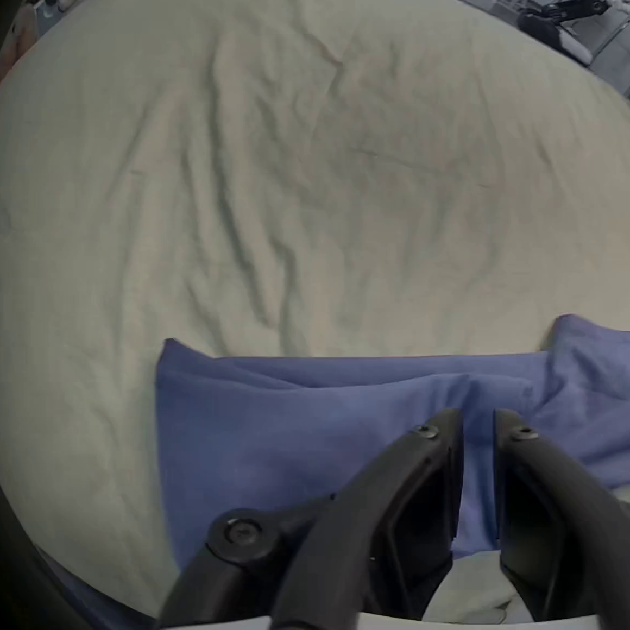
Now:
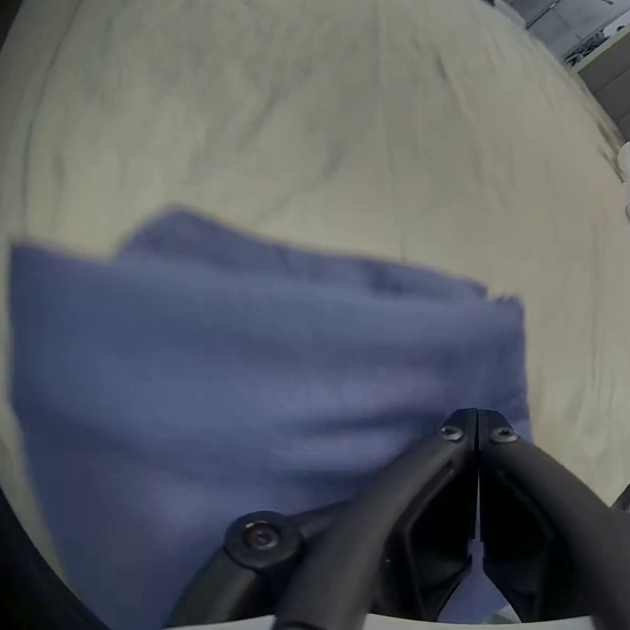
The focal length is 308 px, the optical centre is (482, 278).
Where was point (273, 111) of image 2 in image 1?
[445, 215]
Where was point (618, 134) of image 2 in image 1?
out of view
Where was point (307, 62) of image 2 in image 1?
[455, 167]
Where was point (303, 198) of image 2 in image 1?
[478, 285]
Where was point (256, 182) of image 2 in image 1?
[447, 274]
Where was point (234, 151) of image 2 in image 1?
[428, 250]
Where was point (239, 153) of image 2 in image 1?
[432, 252]
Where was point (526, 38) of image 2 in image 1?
[600, 90]
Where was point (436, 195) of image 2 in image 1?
[555, 274]
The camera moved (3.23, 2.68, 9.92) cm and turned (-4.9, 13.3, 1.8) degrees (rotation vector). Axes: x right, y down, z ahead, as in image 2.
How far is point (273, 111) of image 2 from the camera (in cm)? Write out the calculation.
In image 1: (445, 215)
Lens distortion: too large to triangulate
Depth by eye ≈ 13.7 cm
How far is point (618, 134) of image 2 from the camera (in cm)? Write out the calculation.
In image 1: out of view, so can't triangulate
Depth by eye ≈ 85.8 cm
